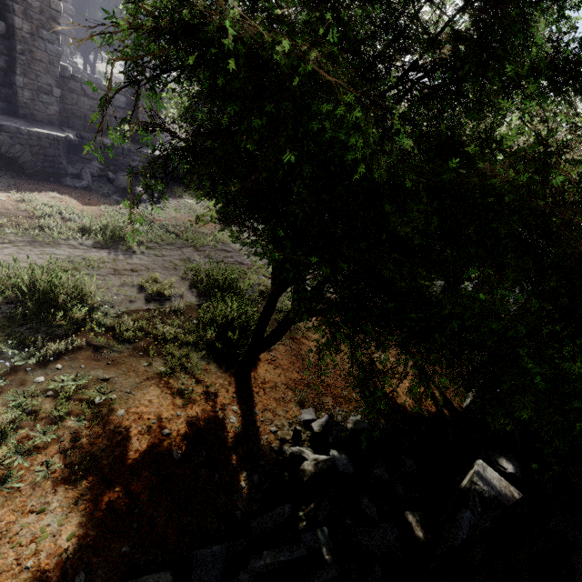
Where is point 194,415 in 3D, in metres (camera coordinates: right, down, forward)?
(-1.67, 2.15, 5.03)

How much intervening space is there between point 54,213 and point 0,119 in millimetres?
4220

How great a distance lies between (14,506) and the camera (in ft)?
10.5

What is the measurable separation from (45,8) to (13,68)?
227 centimetres

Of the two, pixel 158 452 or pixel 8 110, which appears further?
pixel 8 110

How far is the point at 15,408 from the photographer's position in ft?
12.8

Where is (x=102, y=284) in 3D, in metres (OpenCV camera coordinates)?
(-4.50, -0.16, 6.94)

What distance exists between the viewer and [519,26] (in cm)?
216

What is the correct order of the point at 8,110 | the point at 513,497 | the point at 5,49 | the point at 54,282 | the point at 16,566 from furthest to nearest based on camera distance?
the point at 8,110 > the point at 5,49 > the point at 54,282 > the point at 513,497 > the point at 16,566

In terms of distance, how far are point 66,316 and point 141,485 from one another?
3662 millimetres

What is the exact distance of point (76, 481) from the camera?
3.61 meters

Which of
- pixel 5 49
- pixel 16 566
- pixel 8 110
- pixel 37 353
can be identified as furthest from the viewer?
pixel 8 110

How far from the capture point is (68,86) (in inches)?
456

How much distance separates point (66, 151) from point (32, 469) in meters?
13.2

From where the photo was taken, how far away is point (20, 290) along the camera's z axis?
5734 mm

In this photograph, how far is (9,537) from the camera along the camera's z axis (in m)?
2.98

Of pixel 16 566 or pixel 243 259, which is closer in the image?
pixel 16 566

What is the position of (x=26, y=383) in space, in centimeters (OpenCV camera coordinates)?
(-396, 139, 437)

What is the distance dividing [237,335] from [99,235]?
5634mm

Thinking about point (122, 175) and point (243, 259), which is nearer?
point (243, 259)

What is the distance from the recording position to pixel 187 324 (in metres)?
6.99

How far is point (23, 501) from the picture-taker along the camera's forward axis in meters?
3.24

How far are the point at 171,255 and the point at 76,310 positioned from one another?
399 centimetres
